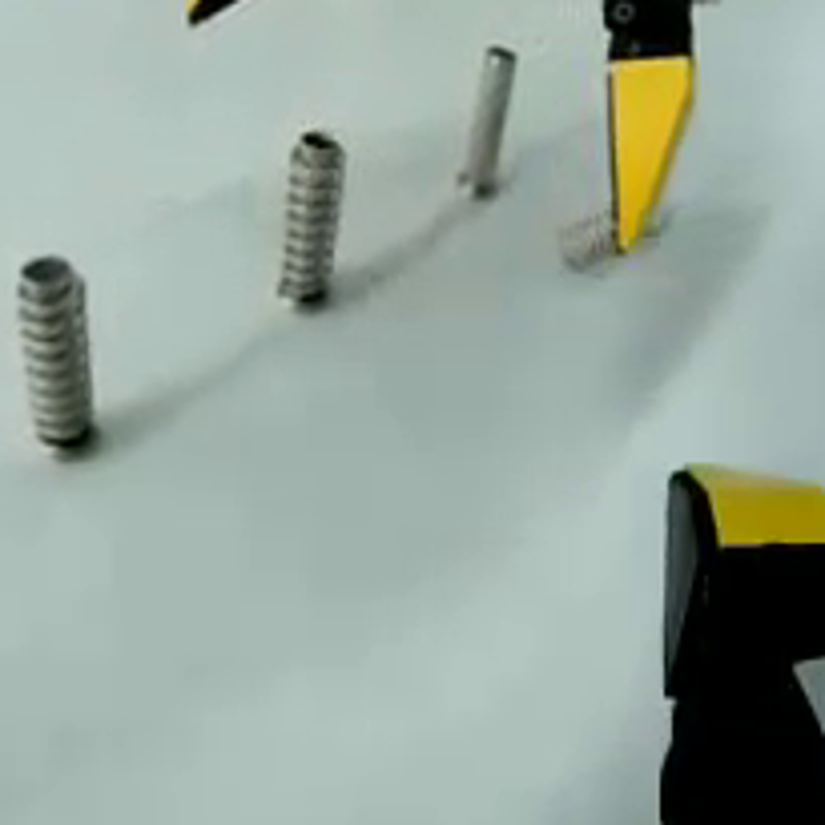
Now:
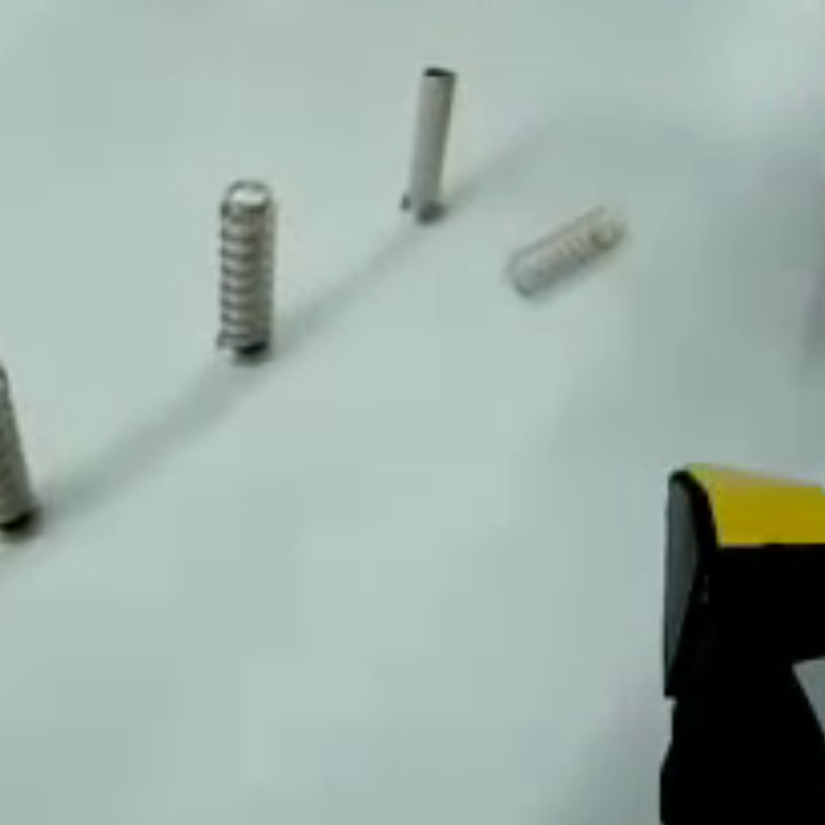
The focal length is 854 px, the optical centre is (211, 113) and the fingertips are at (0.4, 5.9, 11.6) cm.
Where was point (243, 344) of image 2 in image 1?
[303, 292]
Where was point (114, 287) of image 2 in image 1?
[177, 235]
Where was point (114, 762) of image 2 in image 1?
[156, 680]
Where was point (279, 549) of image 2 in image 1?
[329, 485]
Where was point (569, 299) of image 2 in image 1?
[617, 278]
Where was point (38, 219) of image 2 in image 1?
[103, 170]
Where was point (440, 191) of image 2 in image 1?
[496, 169]
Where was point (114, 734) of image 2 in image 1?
[158, 652]
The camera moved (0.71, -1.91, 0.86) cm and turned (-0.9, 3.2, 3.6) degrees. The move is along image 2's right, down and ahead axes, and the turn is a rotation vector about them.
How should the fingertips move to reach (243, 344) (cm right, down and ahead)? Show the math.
Match in image 1: (303, 292)
Lens distortion: small
Corrected for the turn = (303, 292) rotated by (0.9, -3.2, -3.6) degrees = (265, 273)
Parallax in y = 273 − 344 = -71 px
Pixels from centre = 273 − 113 = 160 px
Depth = (focal length × move down − pixels from centre × move ahead) ÷ parallax = (854 × (-1.91) − 160 × 0.86) ÷ (-71) = (-1631.14 − 137.6) ÷ (-71) = -1768.74 ÷ (-71) = 24.9 cm
Right of the camera ≈ 1.0 cm
Down from the camera ≈ 6.9 cm
Offset = (right, down, depth) − fingertips = (1.0, 6.9, 24.9) − (0.4, 5.9, 11.6) = (0.6, 1.0, 13.3) cm
Is that point where the fingertips would close? no
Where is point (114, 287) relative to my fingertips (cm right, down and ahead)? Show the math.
Match in image 1: (177, 235)
Lens distortion: small
Corrected for the turn = (177, 235) rotated by (0.9, -3.2, -3.6) degrees = (137, 225)
Parallax in y = 225 − 287 = -62 px
Pixels from centre = 225 − 113 = 112 px
Depth = (focal length × move down − pixels from centre × move ahead) ÷ parallax = (854 × (-1.91) − 112 × 0.86) ÷ (-62) = (-1631.14 − 96.32) ÷ (-62) = -1727.46 ÷ (-62) = 27.9 cm
Right of the camera = (x − centre x) × depth ÷ focal length = (114 − 211) × 27.9 ÷ 854 = -3.2 cm
Down from the camera = (y − centre y) × depth ÷ focal length = (287 − 113) × 27.9 ÷ 854 = 5.7 cm
Offset = (right, down, depth) − fingertips = (-3.2, 5.7, 27.9) − (0.4, 5.9, 11.6) = (-3.6, -0.2, 16.3) cm
Is that point where the fingertips would close? no
